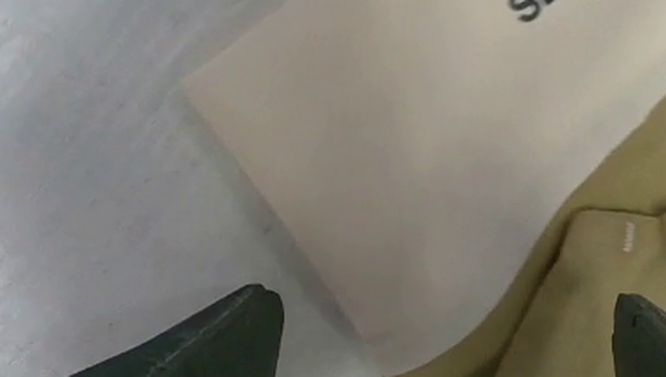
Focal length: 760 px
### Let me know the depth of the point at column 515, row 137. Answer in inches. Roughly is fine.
Around 6 inches.

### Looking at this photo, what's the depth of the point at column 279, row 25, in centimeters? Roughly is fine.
The camera is 15 centimeters from the point at column 279, row 25.

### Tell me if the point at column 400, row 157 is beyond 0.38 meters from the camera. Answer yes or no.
no

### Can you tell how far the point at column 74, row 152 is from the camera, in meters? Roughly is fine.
Roughly 0.14 meters.

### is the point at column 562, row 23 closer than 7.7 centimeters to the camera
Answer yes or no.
no

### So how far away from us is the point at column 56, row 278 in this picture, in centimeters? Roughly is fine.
The depth is 15 centimeters.

